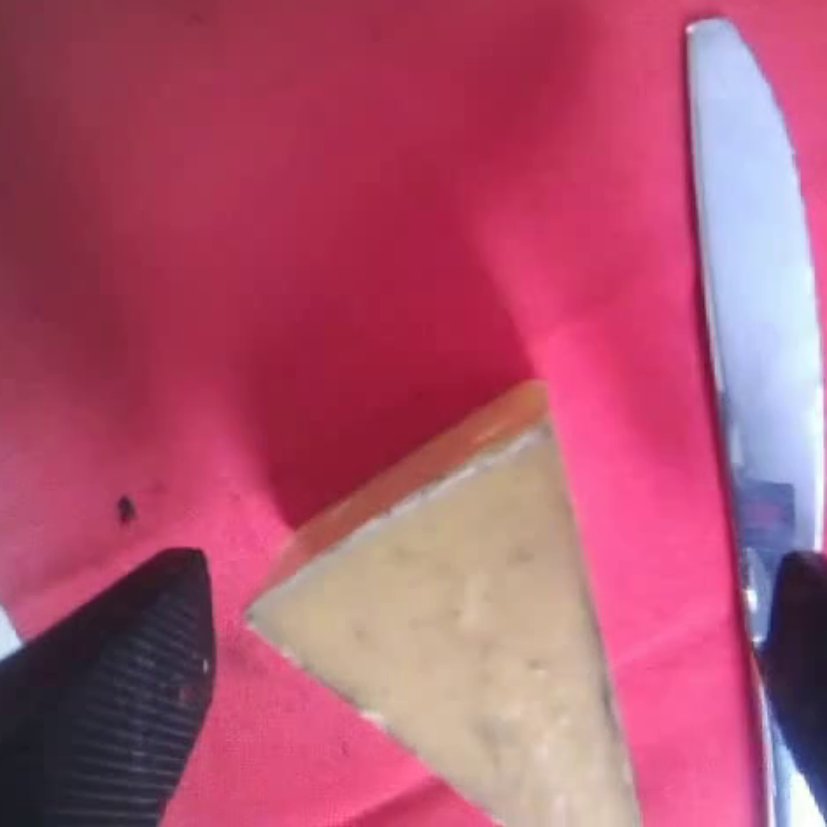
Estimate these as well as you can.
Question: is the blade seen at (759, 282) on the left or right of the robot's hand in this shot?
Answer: right

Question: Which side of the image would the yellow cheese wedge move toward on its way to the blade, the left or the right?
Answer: right

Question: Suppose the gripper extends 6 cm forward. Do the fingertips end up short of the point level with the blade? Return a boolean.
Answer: false

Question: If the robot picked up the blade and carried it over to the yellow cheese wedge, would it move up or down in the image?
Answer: down

